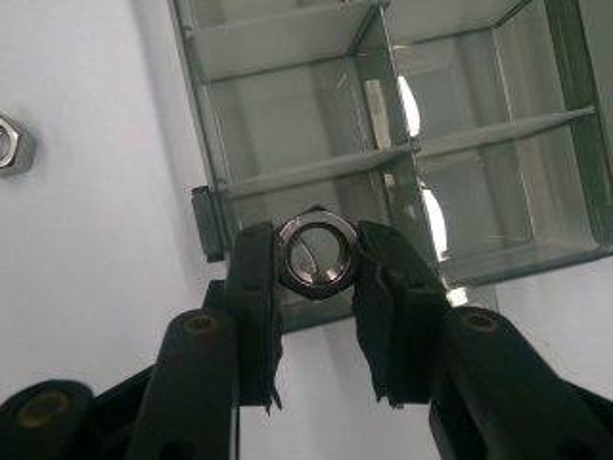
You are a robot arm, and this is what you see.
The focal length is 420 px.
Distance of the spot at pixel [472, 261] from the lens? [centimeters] It's about 18.0 cm away.
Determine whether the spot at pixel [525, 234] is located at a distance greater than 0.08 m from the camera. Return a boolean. true
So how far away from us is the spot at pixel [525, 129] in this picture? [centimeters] 15.5 cm, roughly.
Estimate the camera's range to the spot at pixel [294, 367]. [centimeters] I'd say 17.5 cm.
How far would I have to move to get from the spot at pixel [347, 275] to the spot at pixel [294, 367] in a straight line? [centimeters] Just about 9.4 cm.
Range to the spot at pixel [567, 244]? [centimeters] About 18.4 cm from the camera.
